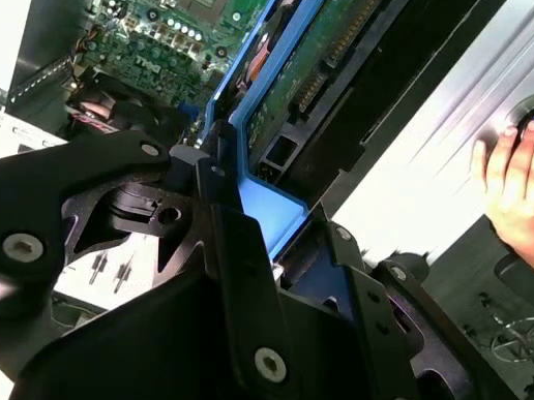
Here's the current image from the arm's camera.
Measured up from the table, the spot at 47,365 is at 41 cm.
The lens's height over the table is 44 cm.
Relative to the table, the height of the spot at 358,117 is 32 cm.
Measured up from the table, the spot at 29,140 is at 17 cm.
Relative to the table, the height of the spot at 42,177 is 37 cm.
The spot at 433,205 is 0 cm above the table.
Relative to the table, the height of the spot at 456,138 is 0 cm.
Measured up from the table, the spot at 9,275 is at 40 cm.
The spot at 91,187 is 37 cm above the table.
